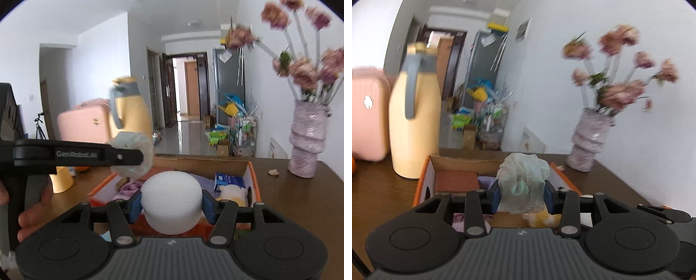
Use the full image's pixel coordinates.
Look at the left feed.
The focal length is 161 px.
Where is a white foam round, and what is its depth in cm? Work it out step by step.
Position in the image: (172, 202)
Opposite edges: (141, 204), (202, 200)
Span in the image = √((202 − 141)² + (204 − 200)²) = 61 px
Real span ≈ 5.1 cm
Distance = focal length × real span / span in the image = 161 × 5.1 / 61 = 13.5 cm
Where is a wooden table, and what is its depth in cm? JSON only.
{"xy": [301, 194], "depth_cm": 32.7}
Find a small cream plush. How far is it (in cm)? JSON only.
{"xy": [233, 194], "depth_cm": 29.8}
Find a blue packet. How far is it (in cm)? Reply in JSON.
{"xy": [229, 181], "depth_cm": 37.8}
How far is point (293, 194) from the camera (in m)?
0.33
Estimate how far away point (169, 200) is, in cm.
12.5
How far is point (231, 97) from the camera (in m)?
2.36
